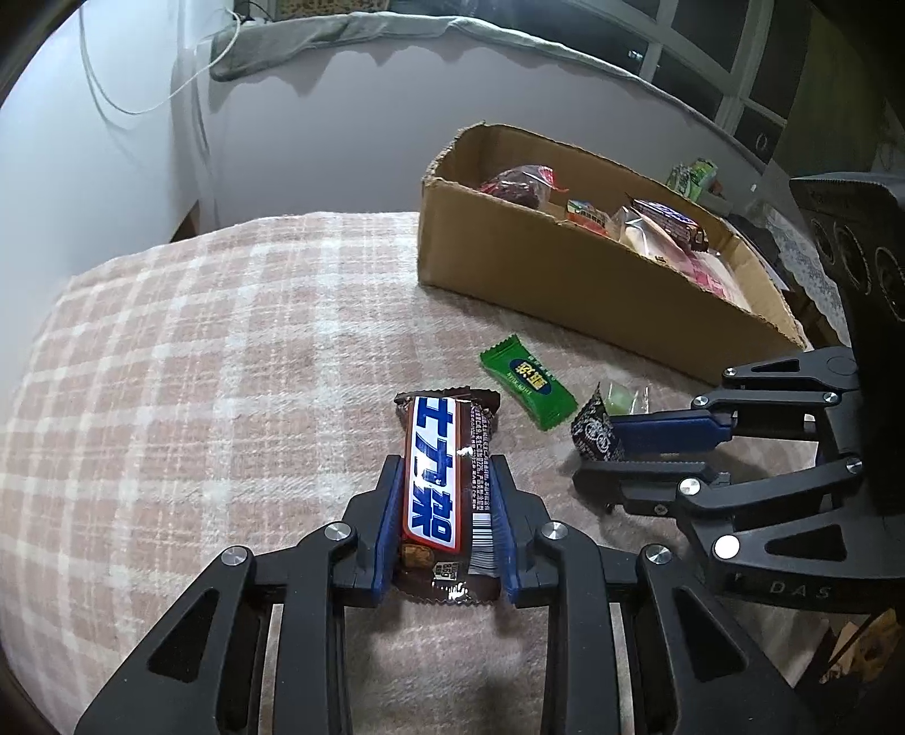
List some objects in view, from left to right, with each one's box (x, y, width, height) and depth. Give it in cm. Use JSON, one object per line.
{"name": "dark snack bar", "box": [394, 387, 106, 217], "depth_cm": 9.8}
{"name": "cardboard box", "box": [418, 123, 386, 261], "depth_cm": 15.7}
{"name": "clear red snack package", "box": [479, 165, 88, 44], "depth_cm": 18.1}
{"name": "green snack bag", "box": [480, 334, 98, 97], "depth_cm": 15.1}
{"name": "small red snack packet", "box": [567, 200, 44, 37], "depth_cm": 24.0}
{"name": "dark snack bar", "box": [632, 200, 77, 52], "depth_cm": 19.0}
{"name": "green snack bag", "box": [687, 158, 30, 44], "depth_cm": 60.9}

